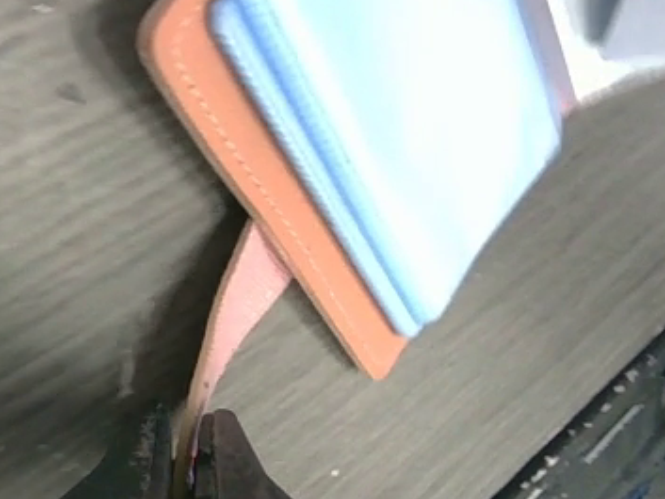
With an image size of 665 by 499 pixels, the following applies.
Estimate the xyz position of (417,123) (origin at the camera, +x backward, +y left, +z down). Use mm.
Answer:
(-160, -15, -23)

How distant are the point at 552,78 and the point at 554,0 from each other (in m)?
0.02

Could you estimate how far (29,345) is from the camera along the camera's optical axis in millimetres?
123

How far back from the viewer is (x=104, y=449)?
0.14 m

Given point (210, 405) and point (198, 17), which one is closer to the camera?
point (198, 17)

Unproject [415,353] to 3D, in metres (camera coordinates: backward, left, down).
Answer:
(-0.205, -0.020, 0.026)

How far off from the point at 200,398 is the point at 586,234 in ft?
0.49

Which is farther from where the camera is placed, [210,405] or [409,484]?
[409,484]

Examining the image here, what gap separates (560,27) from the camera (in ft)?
0.60

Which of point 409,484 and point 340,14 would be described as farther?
point 409,484

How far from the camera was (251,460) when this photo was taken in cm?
10.9

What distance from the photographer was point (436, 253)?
0.17 metres

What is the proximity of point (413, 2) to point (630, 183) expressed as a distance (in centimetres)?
14.2

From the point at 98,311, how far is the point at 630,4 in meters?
0.12

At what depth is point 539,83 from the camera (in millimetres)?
187

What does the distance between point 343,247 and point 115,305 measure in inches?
1.84

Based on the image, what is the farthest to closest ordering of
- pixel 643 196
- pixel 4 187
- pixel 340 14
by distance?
pixel 643 196, pixel 340 14, pixel 4 187

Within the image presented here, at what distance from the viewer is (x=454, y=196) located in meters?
0.17

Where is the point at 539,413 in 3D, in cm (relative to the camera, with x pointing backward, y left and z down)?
(-26.6, -6.4, 5.2)

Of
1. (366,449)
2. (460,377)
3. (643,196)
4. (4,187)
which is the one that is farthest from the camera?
(643,196)

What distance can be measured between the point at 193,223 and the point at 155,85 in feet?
0.08

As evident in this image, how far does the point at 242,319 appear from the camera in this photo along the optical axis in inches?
6.00

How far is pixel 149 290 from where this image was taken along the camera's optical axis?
0.455 feet
